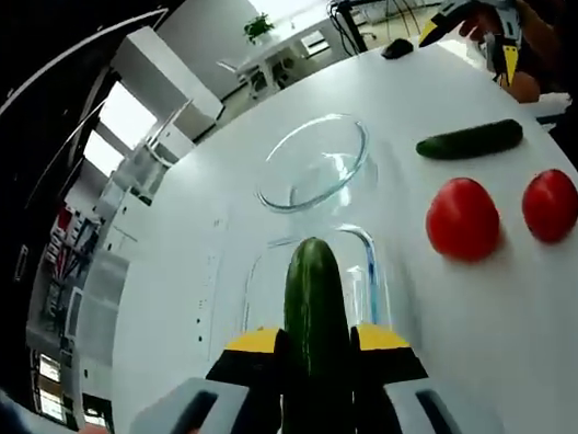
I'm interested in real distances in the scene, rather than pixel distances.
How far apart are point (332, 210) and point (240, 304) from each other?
0.616ft

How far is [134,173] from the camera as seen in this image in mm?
2046

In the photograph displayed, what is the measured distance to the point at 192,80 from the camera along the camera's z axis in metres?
3.327

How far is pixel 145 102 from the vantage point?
3268 millimetres

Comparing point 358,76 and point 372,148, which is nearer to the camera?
point 372,148

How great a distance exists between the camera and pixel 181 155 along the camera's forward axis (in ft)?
8.587

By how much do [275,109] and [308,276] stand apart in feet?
2.009

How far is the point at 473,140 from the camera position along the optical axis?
199 mm

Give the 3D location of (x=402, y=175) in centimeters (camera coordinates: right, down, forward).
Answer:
(14.5, -5.3, 27.0)

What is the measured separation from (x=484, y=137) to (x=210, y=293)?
18.27 inches

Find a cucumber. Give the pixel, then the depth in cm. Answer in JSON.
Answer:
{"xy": [314, 309], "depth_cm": 9.7}

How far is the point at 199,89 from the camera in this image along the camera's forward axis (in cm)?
346.5

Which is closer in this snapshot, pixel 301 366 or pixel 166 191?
pixel 301 366

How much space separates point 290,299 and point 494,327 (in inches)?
7.41

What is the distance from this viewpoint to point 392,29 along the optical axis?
234.7 centimetres

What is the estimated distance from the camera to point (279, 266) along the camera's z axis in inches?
12.24

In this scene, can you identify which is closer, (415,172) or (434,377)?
(434,377)

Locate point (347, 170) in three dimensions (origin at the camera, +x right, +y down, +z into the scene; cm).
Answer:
(8.5, -6.9, 32.9)
